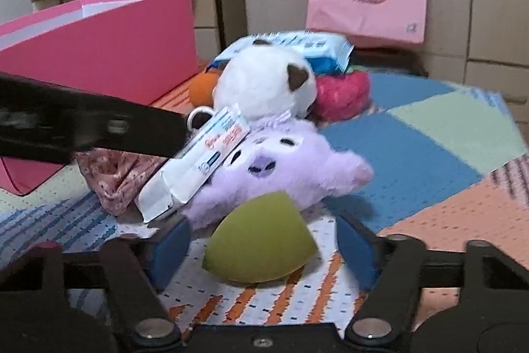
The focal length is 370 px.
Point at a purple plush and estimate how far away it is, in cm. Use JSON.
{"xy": [286, 155], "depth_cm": 19.8}
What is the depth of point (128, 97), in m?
0.343
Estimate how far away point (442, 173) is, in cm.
23.6
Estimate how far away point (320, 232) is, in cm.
19.7
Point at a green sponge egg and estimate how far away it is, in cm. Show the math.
Position in the image: (263, 240)
Edge pixels: (234, 210), (273, 279)
Size in pixels = √((273 - 234)² + (279 - 210)²) = 79 px
True size ≈ 3.7 cm
Depth = focal length · true size / size in pixels = 370 · 3.7 / 79 = 17.3 cm
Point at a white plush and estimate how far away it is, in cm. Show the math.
Position in the image: (255, 82)
Edge pixels: (217, 82), (315, 82)
Size in pixels = 315 - 217 = 98 px
True size ≈ 7.5 cm
Depth = focal length · true size / size in pixels = 370 · 7.5 / 98 = 28.3 cm
